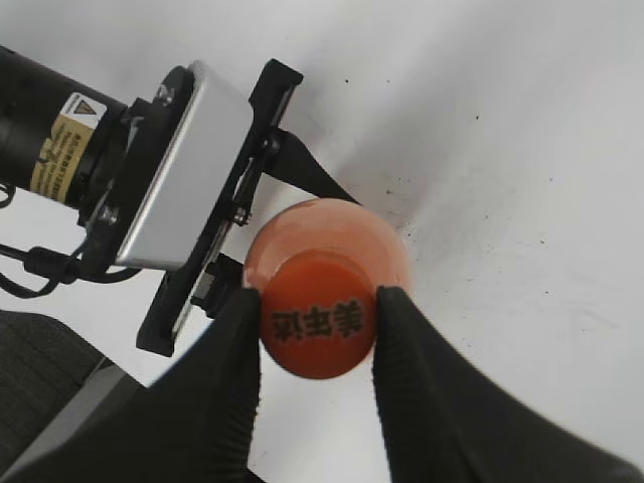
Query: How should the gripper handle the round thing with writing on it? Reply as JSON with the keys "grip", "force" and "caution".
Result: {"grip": "close evenly on both sides", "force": "gentle", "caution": "it may roll or slip, so lift it slowly"}
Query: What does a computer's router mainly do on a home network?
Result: Passes data between devices and the internet
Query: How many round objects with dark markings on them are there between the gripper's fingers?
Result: There is one round object with dark markings.
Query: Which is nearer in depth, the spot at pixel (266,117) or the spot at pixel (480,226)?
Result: the spot at pixel (266,117)
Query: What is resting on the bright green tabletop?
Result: The surface isn't green but white or pale grey, and a reddish-orange rounded object is on it.
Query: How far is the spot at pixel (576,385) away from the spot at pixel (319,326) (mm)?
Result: roughly 308 millimeters
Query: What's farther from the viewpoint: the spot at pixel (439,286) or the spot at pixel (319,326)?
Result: the spot at pixel (439,286)
